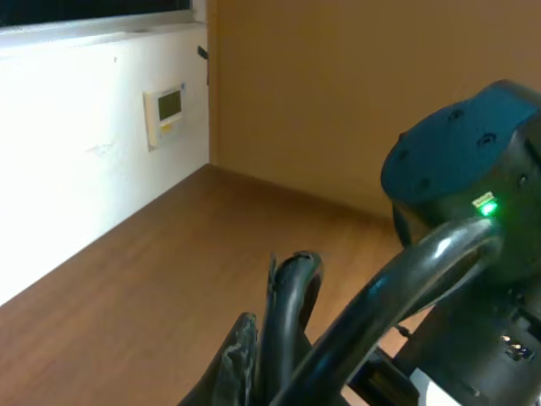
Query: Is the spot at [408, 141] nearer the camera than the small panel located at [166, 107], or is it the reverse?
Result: That would be the spot at [408, 141].
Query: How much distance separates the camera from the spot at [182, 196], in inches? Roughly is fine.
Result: It's 36 inches away.
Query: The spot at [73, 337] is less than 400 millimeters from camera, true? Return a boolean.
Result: false
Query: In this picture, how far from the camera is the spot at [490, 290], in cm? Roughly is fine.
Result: Close to 17 centimeters.
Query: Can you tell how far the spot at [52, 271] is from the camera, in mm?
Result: I'd say 668 millimeters.
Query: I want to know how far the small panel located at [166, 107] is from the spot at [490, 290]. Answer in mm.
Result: Just about 772 millimeters.
